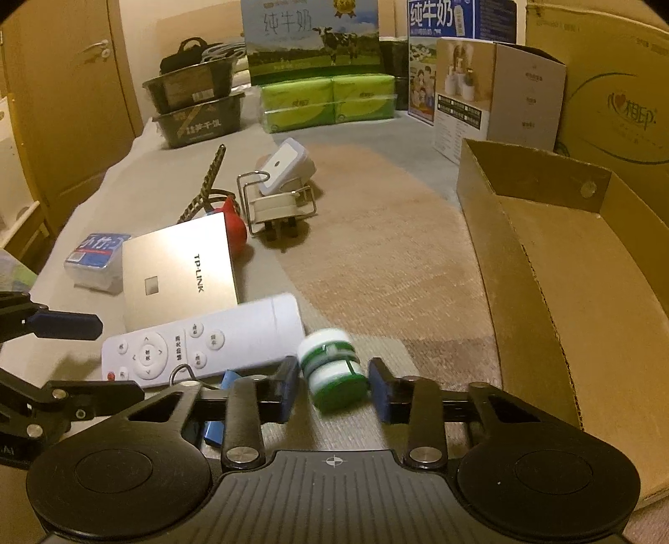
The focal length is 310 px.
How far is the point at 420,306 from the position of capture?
8.05 inches

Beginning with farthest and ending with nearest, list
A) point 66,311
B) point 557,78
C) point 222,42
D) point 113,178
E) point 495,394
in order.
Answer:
point 222,42 → point 113,178 → point 557,78 → point 66,311 → point 495,394

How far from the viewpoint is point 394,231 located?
0.267 meters

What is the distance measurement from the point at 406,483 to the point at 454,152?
423mm

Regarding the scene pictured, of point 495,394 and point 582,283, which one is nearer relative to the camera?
point 495,394

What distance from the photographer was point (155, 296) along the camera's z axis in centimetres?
19.1

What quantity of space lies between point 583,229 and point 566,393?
27.9 centimetres

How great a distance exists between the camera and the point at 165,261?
0.654 feet

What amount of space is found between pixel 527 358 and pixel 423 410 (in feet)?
0.274

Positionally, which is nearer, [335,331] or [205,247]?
[335,331]

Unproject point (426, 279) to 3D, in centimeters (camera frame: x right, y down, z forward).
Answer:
(6.9, -0.8, 22.3)

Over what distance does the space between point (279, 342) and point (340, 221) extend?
0.493 ft

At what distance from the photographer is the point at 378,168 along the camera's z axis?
370mm

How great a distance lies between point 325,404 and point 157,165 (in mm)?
547

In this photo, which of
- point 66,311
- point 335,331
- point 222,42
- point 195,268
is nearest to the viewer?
point 335,331

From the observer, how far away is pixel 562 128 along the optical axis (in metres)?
0.295

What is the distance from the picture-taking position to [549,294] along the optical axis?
0.200 meters

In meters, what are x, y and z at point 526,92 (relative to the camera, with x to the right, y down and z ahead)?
(0.228, -0.232, 0.261)

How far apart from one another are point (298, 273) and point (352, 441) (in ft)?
0.434

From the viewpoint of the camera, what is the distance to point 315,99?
1.628 feet

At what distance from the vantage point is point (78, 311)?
0.220 metres

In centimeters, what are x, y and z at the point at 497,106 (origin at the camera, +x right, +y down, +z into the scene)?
(18.5, -20.6, 27.2)

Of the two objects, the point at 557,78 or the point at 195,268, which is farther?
the point at 557,78
